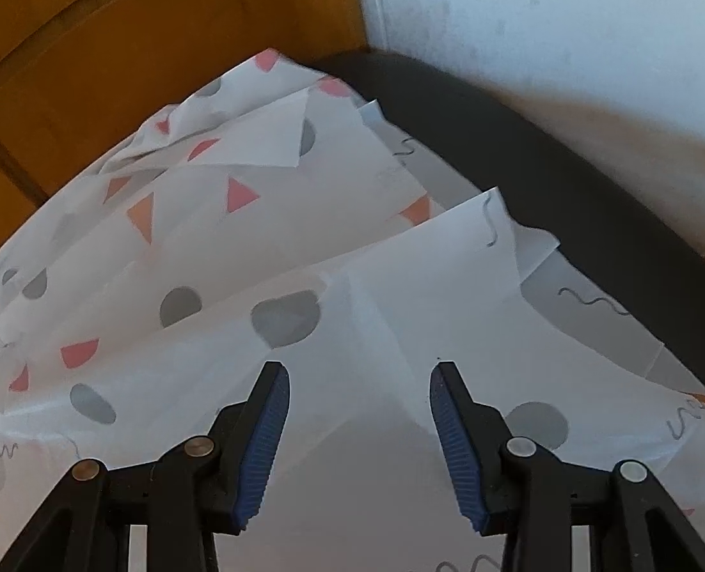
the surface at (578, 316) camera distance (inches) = 7.5
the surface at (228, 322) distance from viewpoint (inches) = 6.5
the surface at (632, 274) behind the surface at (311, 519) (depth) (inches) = 1.2
